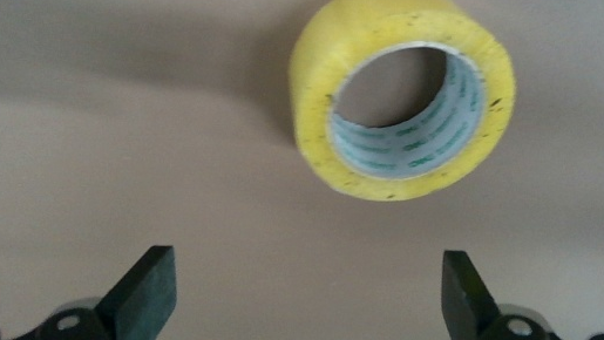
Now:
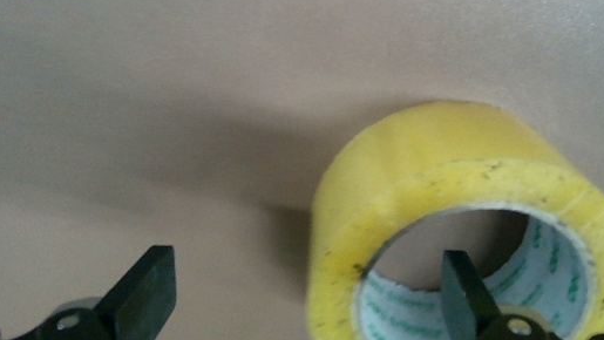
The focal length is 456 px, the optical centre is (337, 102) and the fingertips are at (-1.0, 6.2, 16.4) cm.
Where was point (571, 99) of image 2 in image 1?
out of view
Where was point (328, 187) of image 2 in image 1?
[301, 48]
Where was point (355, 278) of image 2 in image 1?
[328, 104]
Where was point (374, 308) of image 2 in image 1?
[341, 136]
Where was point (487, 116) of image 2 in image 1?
out of view
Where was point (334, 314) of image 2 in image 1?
[315, 132]
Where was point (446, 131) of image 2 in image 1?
out of view
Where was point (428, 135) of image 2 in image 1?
[370, 0]
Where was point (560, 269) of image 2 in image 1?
[466, 93]
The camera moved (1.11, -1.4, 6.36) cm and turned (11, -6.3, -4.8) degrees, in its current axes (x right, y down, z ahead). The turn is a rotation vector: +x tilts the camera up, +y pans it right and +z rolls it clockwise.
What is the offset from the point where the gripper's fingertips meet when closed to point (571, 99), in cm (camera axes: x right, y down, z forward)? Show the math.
In image 1: out of view, so can't triangulate
Depth ≈ 17.2 cm
Right of the camera = (x - centre x) · depth / focal length = (571 - 337) · 17.2 / 456 = 8.8 cm
Down from the camera = (y - centre y) · depth / focal length = (99 - 102) · 17.2 / 456 = -0.1 cm
Offset = (right, down, depth) - fingertips = (8.8, -0.1, 17.2) - (-1.0, 6.2, 16.4) = (9.8, -6.3, 0.8) cm
Between the fingers? no
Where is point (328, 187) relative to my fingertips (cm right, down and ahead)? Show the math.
In image 1: (301, 48)
Lens distortion: small
With the camera's turn undone = (301, 48) rotated by (-11, 6.3, 4.8) degrees = (352, 135)
Disparity in y = 135 - 187 = -52 px
Pixels from centre = 135 - 102 = 33 px
Depth = (focal length · move down - pixels from centre · move ahead) / disparity = (456 · (-1.4) - 33 · 6.36) / (-52) = (-638.4 - 209.88) / (-52) = -848.28 / (-52) = 16.3 cm
Right of the camera = (x - centre x) · depth / focal length = (328 - 337) · 16.3 / 456 = -0.3 cm
Down from the camera = (y - centre y) · depth / focal length = (187 - 102) · 16.3 / 456 = 3.0 cm
Offset = (right, down, depth) - fingertips = (-0.3, 3.0, 16.3) - (-1.0, 6.2, 16.4) = (0.7, -3.2, -0.1) cm
Between the fingers? no
